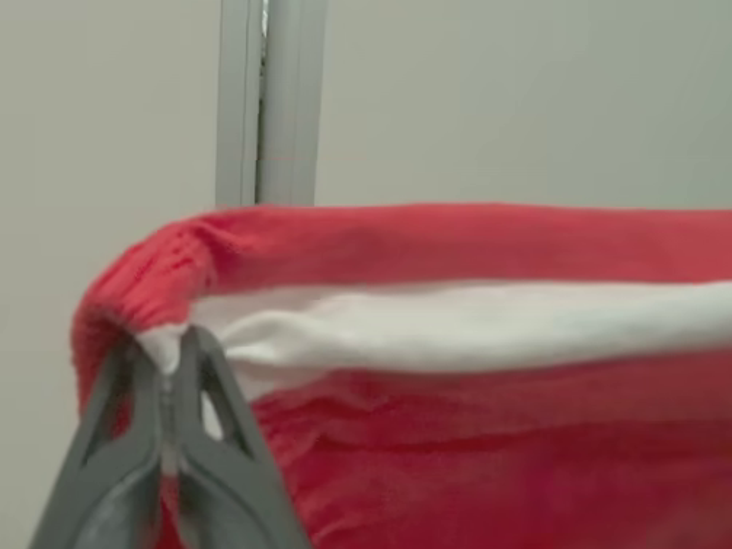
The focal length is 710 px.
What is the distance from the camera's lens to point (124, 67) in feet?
1.410

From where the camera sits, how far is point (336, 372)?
13.7 cm

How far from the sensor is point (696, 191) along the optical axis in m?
0.728

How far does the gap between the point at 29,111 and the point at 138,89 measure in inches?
2.80

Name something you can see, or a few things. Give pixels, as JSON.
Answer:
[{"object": "garment", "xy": [559, 500]}]

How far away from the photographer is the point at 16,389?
1.371 ft

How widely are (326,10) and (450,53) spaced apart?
0.106m

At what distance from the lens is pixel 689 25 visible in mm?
688

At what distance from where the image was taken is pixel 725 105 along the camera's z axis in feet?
2.399

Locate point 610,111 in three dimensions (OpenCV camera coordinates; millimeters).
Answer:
(195, -134, 657)

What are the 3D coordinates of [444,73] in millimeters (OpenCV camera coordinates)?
(55, -148, 560)

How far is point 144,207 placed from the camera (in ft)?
1.474

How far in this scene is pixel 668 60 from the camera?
68.2 cm

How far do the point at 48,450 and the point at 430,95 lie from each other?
0.372 m

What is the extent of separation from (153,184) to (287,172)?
0.319 ft
